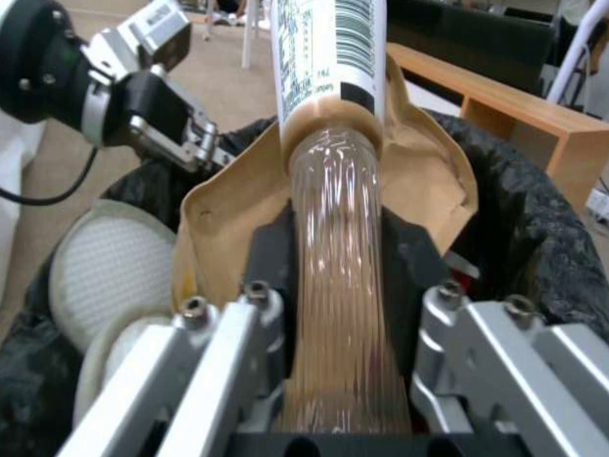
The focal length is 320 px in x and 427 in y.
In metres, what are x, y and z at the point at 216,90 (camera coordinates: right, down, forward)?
(-0.578, -0.678, 2.075)

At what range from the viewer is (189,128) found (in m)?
0.227

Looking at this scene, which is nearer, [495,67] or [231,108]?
[495,67]

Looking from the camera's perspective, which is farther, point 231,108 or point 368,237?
point 231,108

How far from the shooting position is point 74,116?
0.214m

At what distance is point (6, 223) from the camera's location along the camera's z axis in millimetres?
678

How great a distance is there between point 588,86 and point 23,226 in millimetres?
4129

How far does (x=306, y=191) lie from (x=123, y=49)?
192mm

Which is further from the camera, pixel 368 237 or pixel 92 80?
pixel 92 80

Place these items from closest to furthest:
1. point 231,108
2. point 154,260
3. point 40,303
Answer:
1. point 40,303
2. point 154,260
3. point 231,108

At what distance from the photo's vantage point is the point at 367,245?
0.349ft

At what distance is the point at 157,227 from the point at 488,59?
143.8cm

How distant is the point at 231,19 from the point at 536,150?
13.435 ft

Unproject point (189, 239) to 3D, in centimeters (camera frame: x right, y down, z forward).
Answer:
(-6.3, 0.4, 17.4)

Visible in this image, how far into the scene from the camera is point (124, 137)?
224mm

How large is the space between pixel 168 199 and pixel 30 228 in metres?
0.905

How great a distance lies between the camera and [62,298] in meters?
0.162

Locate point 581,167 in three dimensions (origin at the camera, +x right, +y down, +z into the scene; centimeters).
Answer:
(77.1, -12.7, 87.3)

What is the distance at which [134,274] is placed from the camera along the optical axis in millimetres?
184

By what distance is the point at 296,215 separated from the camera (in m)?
0.110

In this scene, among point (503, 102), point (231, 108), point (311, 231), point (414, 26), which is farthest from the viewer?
point (231, 108)

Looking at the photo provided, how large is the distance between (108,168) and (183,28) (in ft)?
3.239

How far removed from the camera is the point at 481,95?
3.189ft
